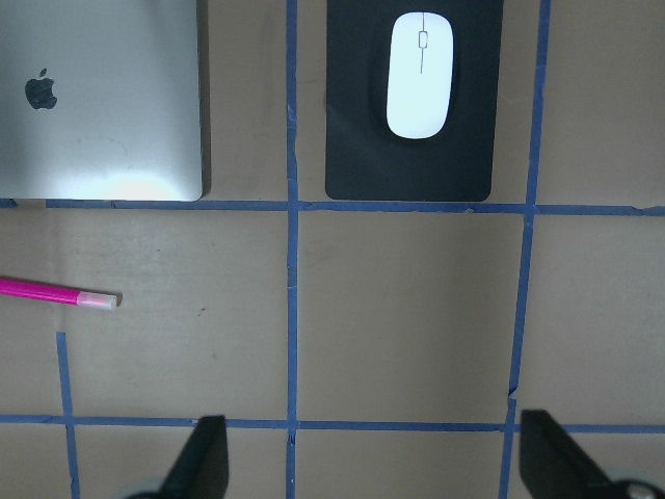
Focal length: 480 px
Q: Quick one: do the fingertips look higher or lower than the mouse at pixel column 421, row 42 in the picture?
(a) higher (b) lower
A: (b)
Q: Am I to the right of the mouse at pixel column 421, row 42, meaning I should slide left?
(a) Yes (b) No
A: (b)
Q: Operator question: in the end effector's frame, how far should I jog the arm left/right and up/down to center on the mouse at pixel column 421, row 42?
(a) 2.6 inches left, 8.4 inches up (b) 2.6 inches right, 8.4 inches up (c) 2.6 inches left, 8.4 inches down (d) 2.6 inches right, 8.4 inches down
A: (b)
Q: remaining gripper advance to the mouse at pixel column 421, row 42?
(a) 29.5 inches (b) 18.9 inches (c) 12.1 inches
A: (c)
